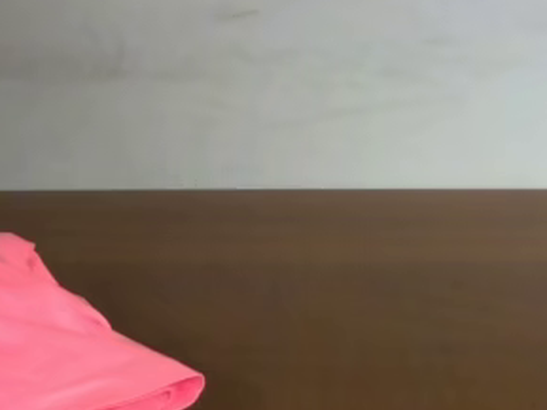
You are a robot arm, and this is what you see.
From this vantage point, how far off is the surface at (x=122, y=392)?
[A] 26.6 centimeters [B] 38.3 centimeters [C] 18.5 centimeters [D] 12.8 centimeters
[A]
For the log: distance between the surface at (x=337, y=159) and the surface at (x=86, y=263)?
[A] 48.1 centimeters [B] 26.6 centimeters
[B]
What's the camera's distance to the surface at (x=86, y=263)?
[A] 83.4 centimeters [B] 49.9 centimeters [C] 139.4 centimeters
[B]
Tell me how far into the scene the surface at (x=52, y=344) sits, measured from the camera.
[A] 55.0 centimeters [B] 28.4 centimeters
[B]
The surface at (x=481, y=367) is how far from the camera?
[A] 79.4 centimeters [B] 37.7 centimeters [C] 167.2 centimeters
[B]
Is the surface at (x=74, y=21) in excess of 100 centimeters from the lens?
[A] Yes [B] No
[B]
